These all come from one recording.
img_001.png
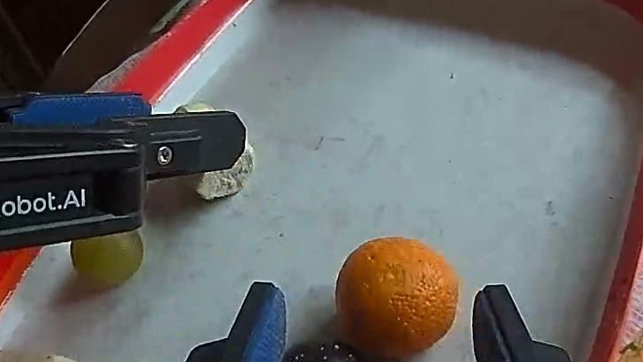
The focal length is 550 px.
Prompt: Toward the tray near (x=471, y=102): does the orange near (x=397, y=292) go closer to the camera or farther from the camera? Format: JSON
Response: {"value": "farther"}

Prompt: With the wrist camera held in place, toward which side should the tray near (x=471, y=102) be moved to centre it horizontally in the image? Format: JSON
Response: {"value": "left"}

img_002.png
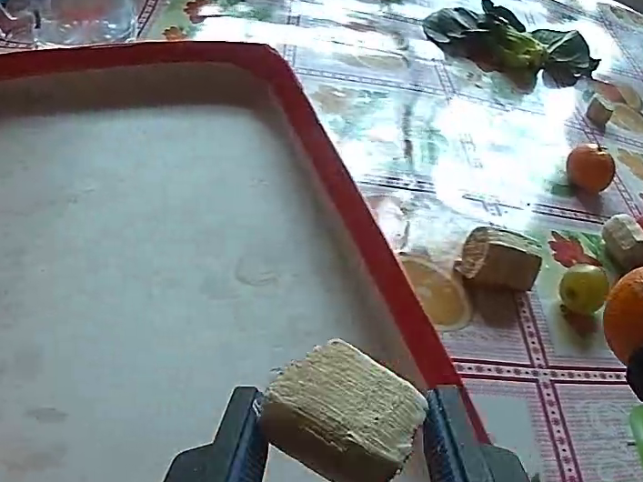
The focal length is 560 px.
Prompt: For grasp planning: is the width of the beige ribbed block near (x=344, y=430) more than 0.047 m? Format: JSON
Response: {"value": false}

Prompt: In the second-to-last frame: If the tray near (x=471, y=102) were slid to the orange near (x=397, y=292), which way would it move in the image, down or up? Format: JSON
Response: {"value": "down"}

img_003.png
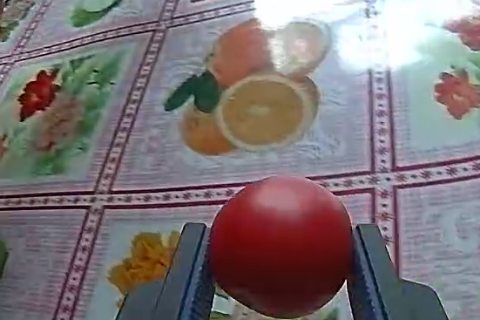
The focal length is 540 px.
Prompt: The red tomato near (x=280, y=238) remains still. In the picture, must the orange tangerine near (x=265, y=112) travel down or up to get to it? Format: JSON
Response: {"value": "down"}

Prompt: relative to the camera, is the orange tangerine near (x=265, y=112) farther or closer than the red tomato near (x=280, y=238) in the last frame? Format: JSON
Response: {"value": "farther"}

